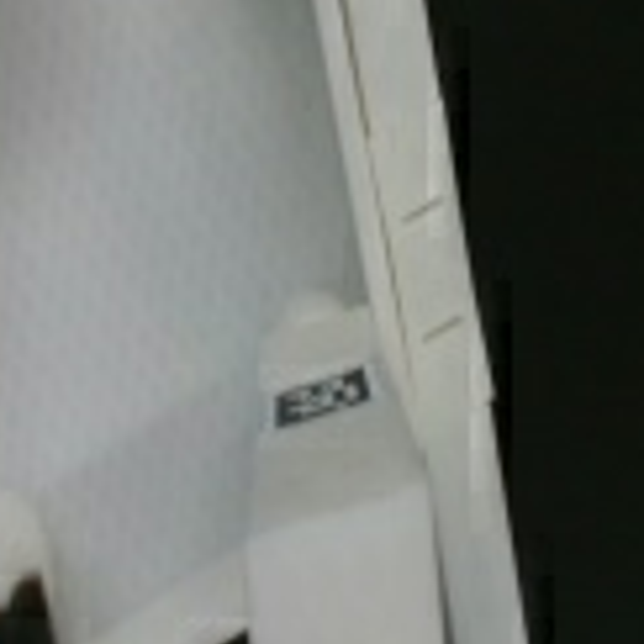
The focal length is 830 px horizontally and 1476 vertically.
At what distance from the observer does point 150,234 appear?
9.95 inches

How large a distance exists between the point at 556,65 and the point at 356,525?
0.501ft

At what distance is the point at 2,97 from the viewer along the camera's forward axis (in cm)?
24.7

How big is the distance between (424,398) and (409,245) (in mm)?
25

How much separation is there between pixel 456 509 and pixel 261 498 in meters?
0.10

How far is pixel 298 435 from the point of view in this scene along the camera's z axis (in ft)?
0.55

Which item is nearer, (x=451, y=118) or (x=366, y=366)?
(x=366, y=366)

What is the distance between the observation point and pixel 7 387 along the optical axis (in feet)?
0.84

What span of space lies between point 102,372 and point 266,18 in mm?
78

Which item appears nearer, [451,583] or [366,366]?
[366,366]

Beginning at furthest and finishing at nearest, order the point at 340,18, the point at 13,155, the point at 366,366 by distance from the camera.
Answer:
1. the point at 13,155
2. the point at 340,18
3. the point at 366,366

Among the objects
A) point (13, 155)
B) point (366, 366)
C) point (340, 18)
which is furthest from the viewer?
point (13, 155)

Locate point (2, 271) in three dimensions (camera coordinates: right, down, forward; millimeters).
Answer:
(-95, -9, 252)

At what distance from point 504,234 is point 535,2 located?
0.137 feet

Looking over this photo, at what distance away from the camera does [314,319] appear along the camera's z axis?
25.0 centimetres

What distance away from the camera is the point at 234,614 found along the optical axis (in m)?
0.25

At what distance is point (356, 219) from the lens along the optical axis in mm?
230

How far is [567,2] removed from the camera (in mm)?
254

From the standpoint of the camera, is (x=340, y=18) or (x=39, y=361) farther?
(x=39, y=361)

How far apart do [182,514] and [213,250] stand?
4.7cm

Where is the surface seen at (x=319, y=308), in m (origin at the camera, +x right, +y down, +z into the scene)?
(-0.001, -0.002, 0.253)

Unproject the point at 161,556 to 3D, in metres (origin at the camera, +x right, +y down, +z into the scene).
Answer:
(-0.050, 0.041, 0.263)

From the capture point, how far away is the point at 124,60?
0.25m
